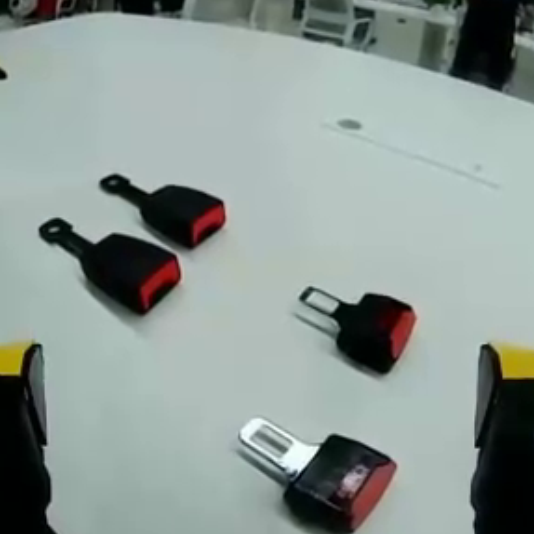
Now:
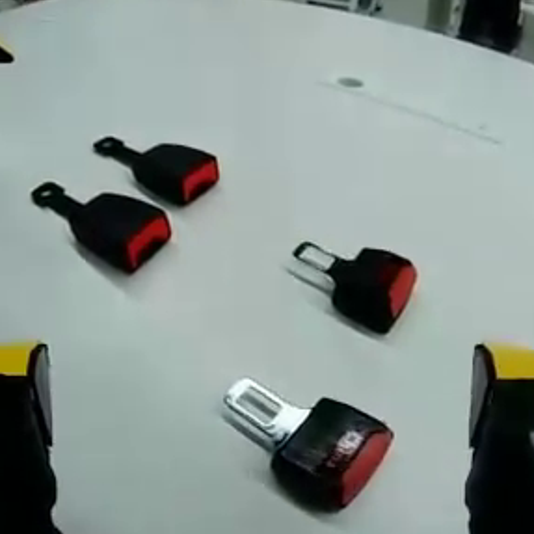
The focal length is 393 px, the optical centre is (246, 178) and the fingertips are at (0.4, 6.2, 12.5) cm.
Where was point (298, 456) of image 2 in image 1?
[311, 488]
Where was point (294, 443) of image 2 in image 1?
[306, 476]
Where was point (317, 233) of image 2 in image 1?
[321, 278]
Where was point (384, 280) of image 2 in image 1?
[385, 323]
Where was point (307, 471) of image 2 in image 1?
[321, 501]
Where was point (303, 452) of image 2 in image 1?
[316, 483]
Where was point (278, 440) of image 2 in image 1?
[290, 473]
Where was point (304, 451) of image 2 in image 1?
[316, 483]
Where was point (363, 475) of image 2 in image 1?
[369, 503]
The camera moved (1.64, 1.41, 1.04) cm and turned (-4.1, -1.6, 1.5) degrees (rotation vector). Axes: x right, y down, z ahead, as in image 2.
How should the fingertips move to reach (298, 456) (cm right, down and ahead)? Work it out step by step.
Same point in image 1: (311, 488)
Lens distortion: too large to triangulate
Estimated depth: about 14.9 cm
Right of the camera: about 2.5 cm
Down from the camera: about 13.1 cm
Offset = (right, down, depth) - fingertips = (2.5, 13.1, 14.9) - (0.4, 6.2, 12.5) = (2.1, 6.9, 2.4) cm
Between the fingers? no
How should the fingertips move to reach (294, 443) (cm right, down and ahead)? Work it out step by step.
Same point in image 1: (306, 476)
Lens distortion: too large to triangulate
Estimated depth: about 15.6 cm
Right of the camera: about 2.3 cm
Down from the camera: about 12.8 cm
Offset = (right, down, depth) - fingertips = (2.3, 12.8, 15.6) - (0.4, 6.2, 12.5) = (1.9, 6.6, 3.1) cm
Between the fingers? no
